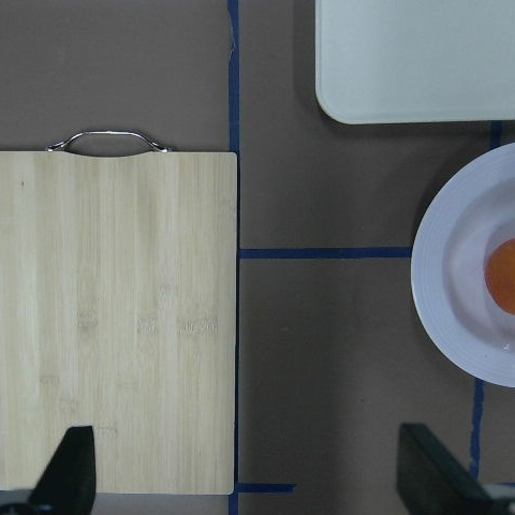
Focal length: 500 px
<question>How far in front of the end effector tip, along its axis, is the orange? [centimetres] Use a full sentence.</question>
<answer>Only counting the approach direction, the orange is forward of the fingertip plane by 26.6 centimeters.</answer>
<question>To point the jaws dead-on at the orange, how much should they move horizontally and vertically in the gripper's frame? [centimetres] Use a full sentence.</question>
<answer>You point straight at the orange after moving 24.9 centimeters right and 1.6 centimeters up.</answer>
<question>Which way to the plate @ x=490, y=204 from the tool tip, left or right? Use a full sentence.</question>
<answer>With respect to the fingers, the plate @ x=490, y=204 is located on the right.</answer>
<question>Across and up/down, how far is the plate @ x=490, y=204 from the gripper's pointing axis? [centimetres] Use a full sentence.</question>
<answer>In the gripper's frame, pointing the fingers straight at the plate @ x=490, y=204 calls for a shift of 24.5 centimeters right and 7.4 centimeters up.</answer>
